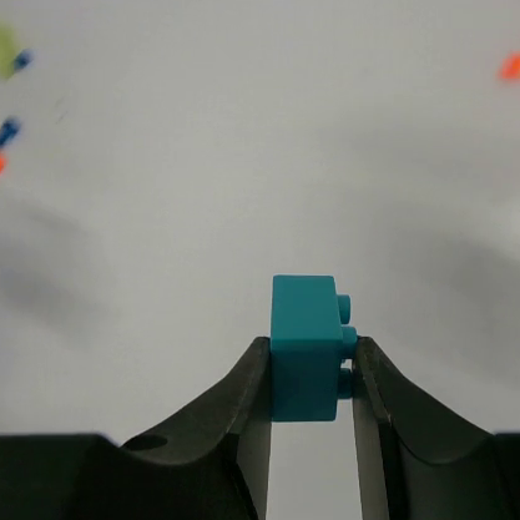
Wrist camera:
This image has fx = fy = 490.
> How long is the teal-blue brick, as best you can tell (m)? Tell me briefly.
Somewhere around 0.046 meters.
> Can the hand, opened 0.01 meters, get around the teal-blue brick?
nope
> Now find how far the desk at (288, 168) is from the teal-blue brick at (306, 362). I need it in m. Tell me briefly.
About 0.289 meters, straight-line.
